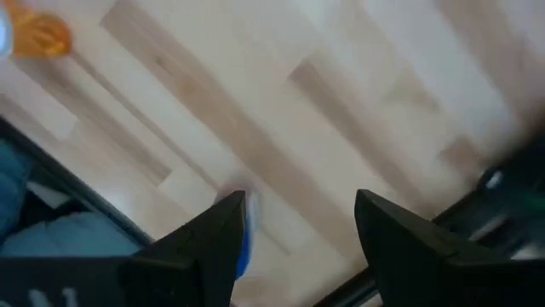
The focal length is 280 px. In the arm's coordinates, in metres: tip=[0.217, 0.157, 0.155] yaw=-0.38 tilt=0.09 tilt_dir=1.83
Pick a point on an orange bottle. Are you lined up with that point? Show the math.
Orange bottle: at (37, 31)
Where the gripper would land: (298, 125)
Error right in the picture ≈ -0.229 m
Error up in the picture ≈ 0.084 m
Picture right, in the arm's axes = (cos(yaw), sin(yaw)) = (cos(-0.38), sin(-0.38)) = (0.929, -0.371)
Picture up, in the arm's axes = (-sin(yaw), cos(yaw)) = (0.371, 0.929)
Move = error right * picture right + error up * picture up = -0.229 * (0.929, -0.371) + 0.084 * (0.371, 0.929) = (-0.182, 0.163) m
Target = tip + move = (0.217, 0.157) + (-0.182, 0.163) = (0.035, 0.320) m
Distance to move = sqrt((-0.182)^2 + 0.163^2) = 0.244 m
Lined up (within 0.02 m)? 0.244 >= 0.02, so no
